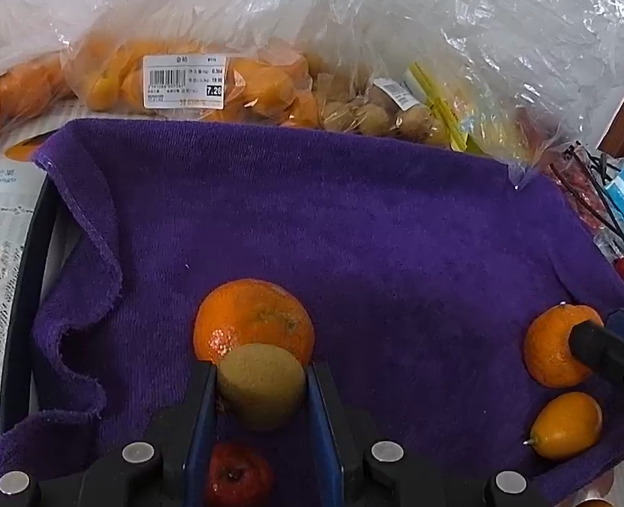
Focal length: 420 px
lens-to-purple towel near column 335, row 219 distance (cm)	23
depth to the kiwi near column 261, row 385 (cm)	11
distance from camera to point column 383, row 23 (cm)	23
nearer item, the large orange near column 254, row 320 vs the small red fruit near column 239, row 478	small red fruit
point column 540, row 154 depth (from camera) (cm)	23
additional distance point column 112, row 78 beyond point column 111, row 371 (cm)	9
